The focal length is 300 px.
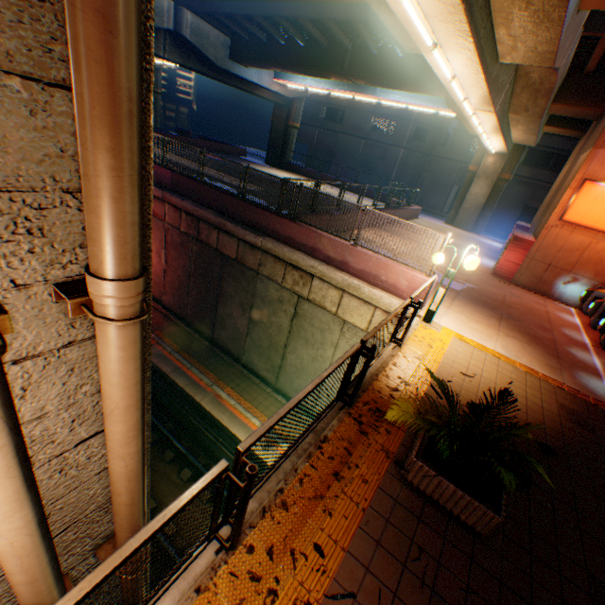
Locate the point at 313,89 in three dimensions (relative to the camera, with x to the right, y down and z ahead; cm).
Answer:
(97, -1898, 2694)

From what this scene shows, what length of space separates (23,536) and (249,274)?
36.2 ft

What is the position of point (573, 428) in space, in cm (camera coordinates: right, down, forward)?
(508, 237, 568)

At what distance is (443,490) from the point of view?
141 inches

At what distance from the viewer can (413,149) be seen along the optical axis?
37844mm

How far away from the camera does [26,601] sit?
67.8 inches

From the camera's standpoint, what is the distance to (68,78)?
1144mm

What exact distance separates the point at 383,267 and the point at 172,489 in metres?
9.95

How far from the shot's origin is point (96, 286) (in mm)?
1260

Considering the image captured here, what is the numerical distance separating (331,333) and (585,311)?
9.69 metres

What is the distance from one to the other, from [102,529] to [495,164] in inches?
1183

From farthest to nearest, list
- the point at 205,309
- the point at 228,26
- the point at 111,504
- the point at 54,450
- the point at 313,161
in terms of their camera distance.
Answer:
the point at 313,161 > the point at 228,26 > the point at 205,309 > the point at 111,504 > the point at 54,450

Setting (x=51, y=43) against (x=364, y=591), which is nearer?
(x=51, y=43)

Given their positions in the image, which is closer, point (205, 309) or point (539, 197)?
point (205, 309)

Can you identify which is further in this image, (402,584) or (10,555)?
(402,584)

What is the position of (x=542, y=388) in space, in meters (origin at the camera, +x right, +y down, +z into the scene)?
(5.27, 1.90, 6.65)

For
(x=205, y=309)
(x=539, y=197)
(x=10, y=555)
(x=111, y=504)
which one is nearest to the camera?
(x=10, y=555)

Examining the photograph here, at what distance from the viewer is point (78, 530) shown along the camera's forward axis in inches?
90.6

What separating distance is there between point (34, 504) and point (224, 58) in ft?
98.1

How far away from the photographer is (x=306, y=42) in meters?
20.0

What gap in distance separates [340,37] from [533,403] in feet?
68.4

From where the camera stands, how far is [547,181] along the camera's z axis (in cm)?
3078

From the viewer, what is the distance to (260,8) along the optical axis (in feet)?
57.6
